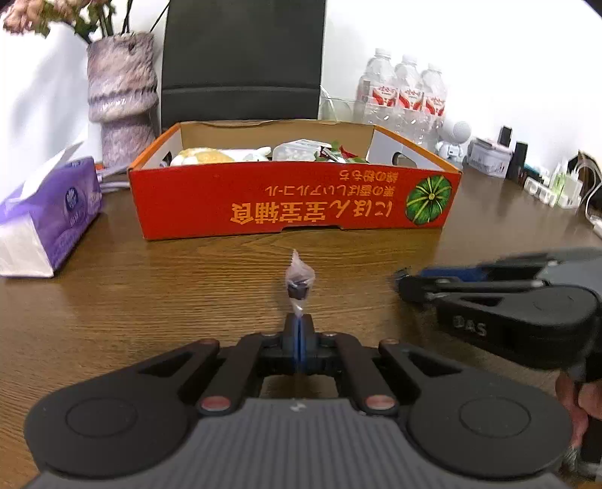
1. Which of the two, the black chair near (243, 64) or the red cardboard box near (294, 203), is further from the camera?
I think the black chair.
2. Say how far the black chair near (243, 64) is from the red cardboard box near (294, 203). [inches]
That's roughly 11.0in.
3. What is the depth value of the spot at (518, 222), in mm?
Somewhere near 349mm.
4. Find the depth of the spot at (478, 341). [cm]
It's roughly 11.2cm from the lens.
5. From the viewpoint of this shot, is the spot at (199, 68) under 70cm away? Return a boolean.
true
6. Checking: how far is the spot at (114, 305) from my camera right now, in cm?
17.1cm from the camera.
